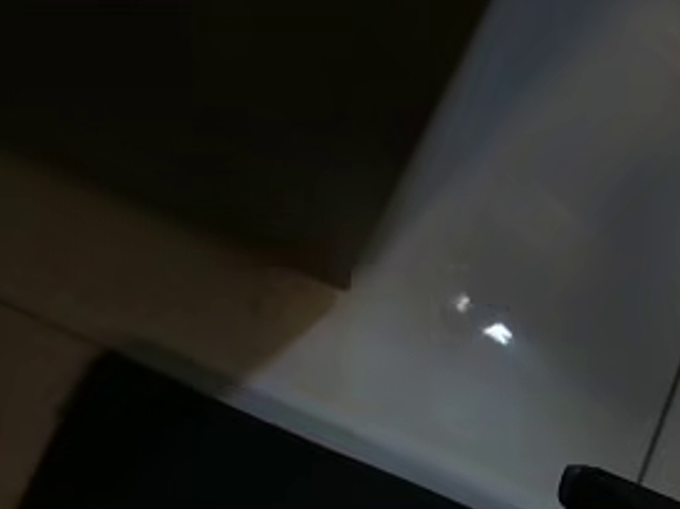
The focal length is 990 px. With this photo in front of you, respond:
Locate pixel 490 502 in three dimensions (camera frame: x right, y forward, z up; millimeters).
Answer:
(104, 694, -173)

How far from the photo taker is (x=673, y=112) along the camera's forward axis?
2.813 ft

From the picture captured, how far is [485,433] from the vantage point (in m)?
0.712

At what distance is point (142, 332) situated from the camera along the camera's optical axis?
0.712m

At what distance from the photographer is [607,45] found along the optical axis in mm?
869

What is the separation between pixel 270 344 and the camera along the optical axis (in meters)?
0.717

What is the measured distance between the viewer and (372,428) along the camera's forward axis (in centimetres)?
70.2

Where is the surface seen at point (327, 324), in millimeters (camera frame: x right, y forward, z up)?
(-10, 727, -52)

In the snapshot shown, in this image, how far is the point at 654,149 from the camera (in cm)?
84.1

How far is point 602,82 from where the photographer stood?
855 mm

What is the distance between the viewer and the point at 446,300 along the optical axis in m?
0.747
